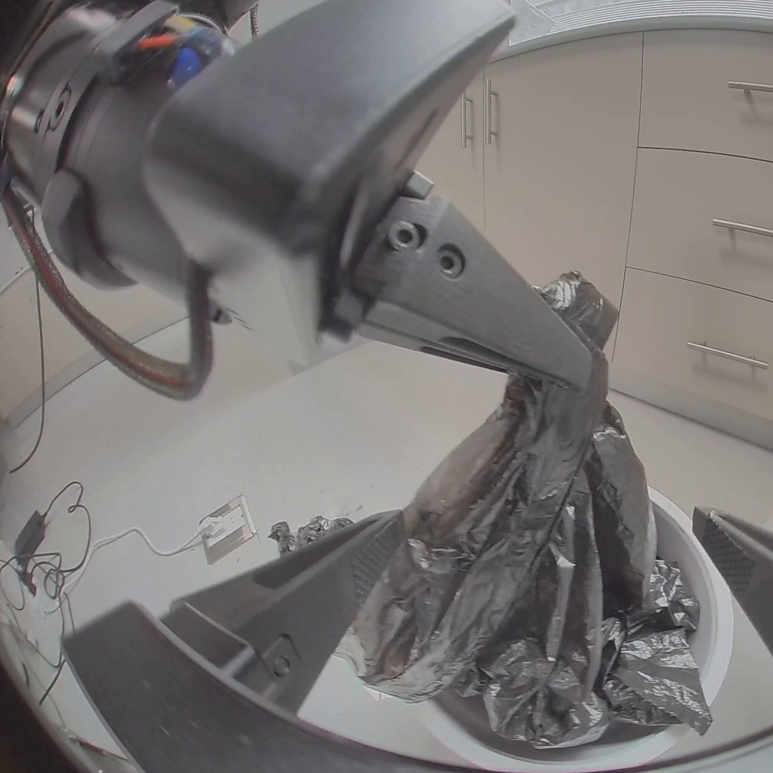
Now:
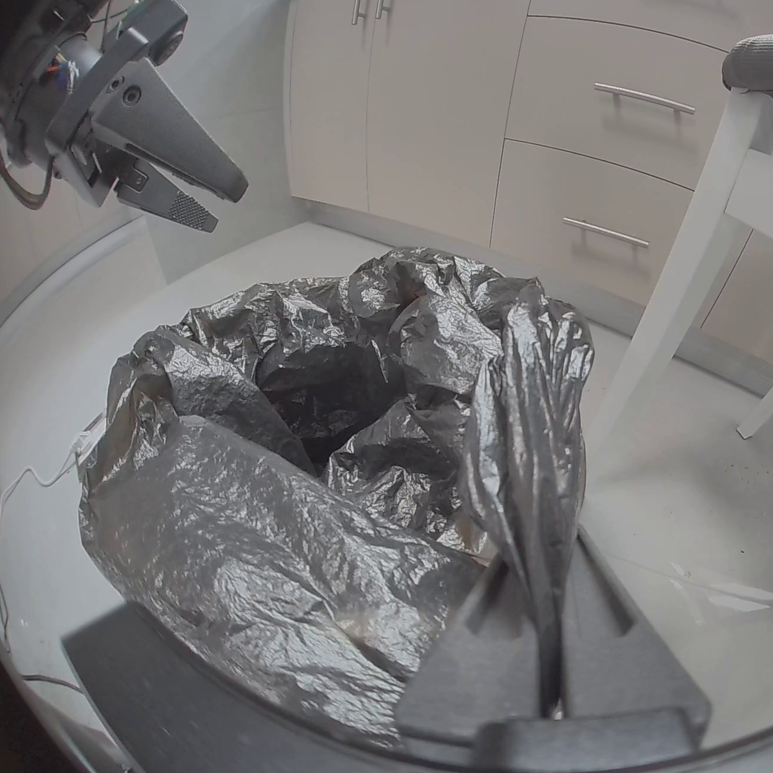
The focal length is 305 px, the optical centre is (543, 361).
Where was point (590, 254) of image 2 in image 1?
[711, 371]
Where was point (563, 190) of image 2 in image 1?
[684, 316]
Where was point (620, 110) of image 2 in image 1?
[735, 242]
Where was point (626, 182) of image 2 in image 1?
[744, 308]
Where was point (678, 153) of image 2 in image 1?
out of view
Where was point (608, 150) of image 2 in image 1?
[726, 279]
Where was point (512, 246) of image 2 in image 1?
[634, 364]
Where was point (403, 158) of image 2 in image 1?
[525, 279]
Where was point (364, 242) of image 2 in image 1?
hidden
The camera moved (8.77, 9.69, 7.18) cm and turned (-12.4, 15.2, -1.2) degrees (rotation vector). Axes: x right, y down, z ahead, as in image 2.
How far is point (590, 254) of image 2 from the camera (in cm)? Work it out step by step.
Match in image 1: (711, 371)
Lens distortion: too large to triangulate
Depth by eye ≈ 54.9 cm
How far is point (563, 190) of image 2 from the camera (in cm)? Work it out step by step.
Match in image 1: (684, 316)
Lens distortion: too large to triangulate
Depth by eye ≈ 49.7 cm
